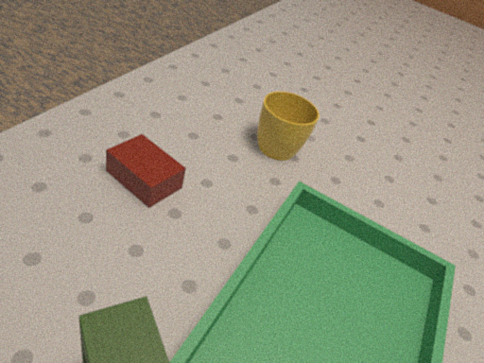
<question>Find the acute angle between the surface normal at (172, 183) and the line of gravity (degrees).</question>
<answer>90 deg.</answer>
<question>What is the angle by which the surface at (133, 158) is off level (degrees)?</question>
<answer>0 deg.</answer>
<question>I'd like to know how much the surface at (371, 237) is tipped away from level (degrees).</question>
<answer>90 deg.</answer>
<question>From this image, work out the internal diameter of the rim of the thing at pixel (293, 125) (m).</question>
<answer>0.049m.</answer>
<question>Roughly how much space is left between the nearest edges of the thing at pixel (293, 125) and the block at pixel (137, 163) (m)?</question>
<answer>0.088m.</answer>
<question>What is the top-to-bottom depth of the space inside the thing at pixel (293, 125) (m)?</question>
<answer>0.046m.</answer>
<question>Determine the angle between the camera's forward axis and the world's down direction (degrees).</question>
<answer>48 deg.</answer>
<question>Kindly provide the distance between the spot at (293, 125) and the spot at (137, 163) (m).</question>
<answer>0.134m.</answer>
